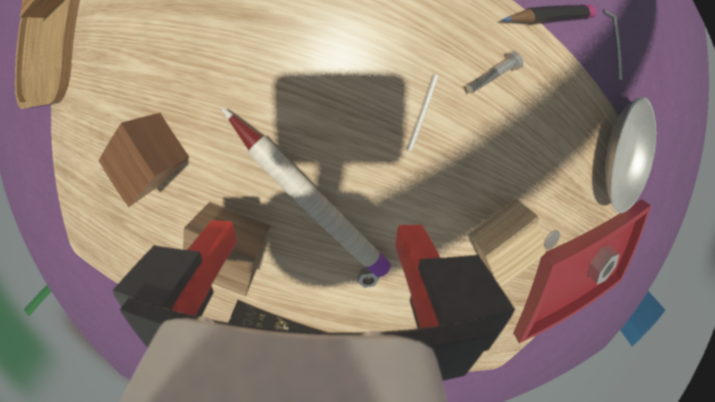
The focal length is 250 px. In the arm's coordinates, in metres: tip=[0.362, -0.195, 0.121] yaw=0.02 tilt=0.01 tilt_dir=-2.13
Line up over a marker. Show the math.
Marker: pixel (309, 197)
Going straight down, the gripper lands at: (318, 203)
Error right in the image ≈ -0.006 m
Error up in the image ≈ 0.004 m
Image right, in the arm's axes = (cos(yaw), sin(yaw)) = (cos(0.02), sin(0.02)) = (1.000, 0.020)
Image up, in the arm's axes = (-sin(yaw), cos(yaw)) = (-0.020, 1.000)
Move = error right × image right + error up × image up = -0.006 × (1.000, 0.020) + 0.004 × (-0.020, 1.000) = (-0.006, 0.004) m
Goal = tip + move = (0.362, -0.195) + (-0.006, 0.004) = (0.356, -0.191) m
Length of the move = √((-0.006)² + 0.004²) = 0.007 m
Lined up already (within 0.02 m)? 0.007 < 0.02, so yes
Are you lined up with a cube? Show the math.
Cube: pixel (141, 157)
Going straight down, the gripper lands at: (318, 203)
Error right in the image ≈ -0.089 m
Error up in the image ≈ 0.034 m
Image right, in the arm's axes = (cos(yaw), sin(yaw)) = (cos(0.02), sin(0.02)) = (1.000, 0.020)
Image up, in the arm's axes = (-sin(yaw), cos(yaw)) = (-0.020, 1.000)
Move = error right × image right + error up × image up = -0.089 × (1.000, 0.020) + 0.034 × (-0.020, 1.000) = (-0.090, 0.032) m
Goal = tip + move = (0.362, -0.195) + (-0.090, 0.032) = (0.272, -0.163) m
Length of the move = √((-0.090)² + 0.032²) = 0.096 m
Lined up (within 0.02 m)? 0.096 ≥ 0.02, so no
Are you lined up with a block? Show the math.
Block: pixel (241, 253)
Going straight down, the gripper lands at: (318, 203)
Error right in the image ≈ -0.039 m
Error up in the image ≈ -0.019 m
Image right, in the arm's axes = (cos(yaw), sin(yaw)) = (cos(0.02), sin(0.02)) = (1.000, 0.020)
Image up, in the arm's axes = (-sin(yaw), cos(yaw)) = (-0.020, 1.000)
Move = error right × image right + error up × image up = -0.039 × (1.000, 0.020) + (-0.019) × (-0.020, 1.000) = (-0.039, -0.020) m
Goal = tip + move = (0.362, -0.195) + (-0.039, -0.020) = (0.323, -0.215) m
Length of the move = √((-0.039)² + (-0.020)²) = 0.044 m
Lined up (within 0.02 m)? 0.044 ≥ 0.02, so no
